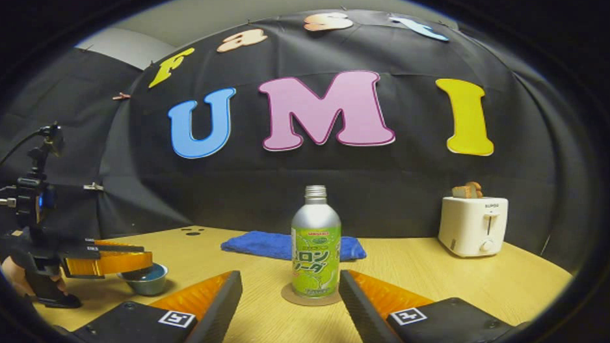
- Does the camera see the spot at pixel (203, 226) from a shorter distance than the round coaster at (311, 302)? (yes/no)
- No
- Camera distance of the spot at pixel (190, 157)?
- 65.4 cm
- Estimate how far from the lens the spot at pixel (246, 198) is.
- 64.2 cm
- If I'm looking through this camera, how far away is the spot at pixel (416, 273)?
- 30.2 cm
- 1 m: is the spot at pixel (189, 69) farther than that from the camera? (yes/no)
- No
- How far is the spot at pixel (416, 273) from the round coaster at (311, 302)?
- 21.3 cm
